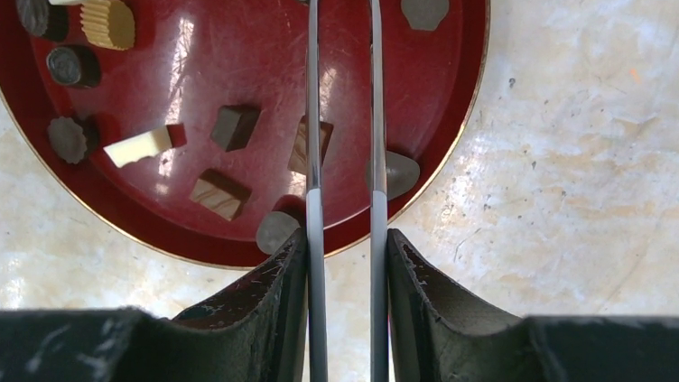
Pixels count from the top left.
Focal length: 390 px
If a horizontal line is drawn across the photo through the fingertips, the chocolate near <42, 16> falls above it.
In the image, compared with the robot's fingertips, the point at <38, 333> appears lower.
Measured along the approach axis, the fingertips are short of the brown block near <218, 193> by 8.2 centimeters.
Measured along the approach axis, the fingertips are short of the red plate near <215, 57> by 14.3 centimeters.
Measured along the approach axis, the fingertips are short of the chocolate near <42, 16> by 15.1 centimeters.
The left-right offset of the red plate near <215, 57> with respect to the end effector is 8.9 centimeters to the left.
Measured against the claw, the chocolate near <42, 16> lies left.
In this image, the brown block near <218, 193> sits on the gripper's left.
